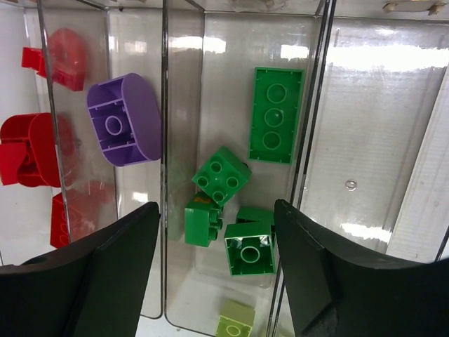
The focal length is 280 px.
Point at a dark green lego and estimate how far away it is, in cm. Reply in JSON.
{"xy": [278, 87], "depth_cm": 18.3}
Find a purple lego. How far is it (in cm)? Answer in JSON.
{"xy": [122, 105], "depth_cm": 18.4}
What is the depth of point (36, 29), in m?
0.23
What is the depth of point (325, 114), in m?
0.19
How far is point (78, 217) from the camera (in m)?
0.21
